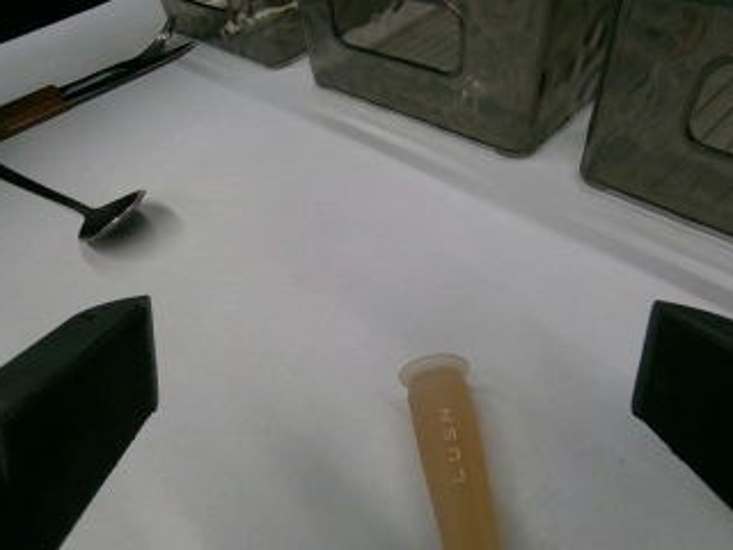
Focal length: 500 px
Is the tan tube at <454, 450> less than 30 centimetres out from the lens? (yes/no)
Answer: yes
Along the viewing direction, how far away is the point at <161, 193>?
Answer: 25.1 centimetres
What distance is the point at <479, 273> from the camera at?
Answer: 18.7 centimetres
How far is the point at <395, 170> from where the picture was taken?
Answer: 23.6 centimetres
What is the Euclidean distance between the point at <161, 193> and the tan tube at <454, 450>?
Answer: 19.7 centimetres
How far into the scene is the point at <186, 179>, counting from the camera?
Answer: 25.6 centimetres
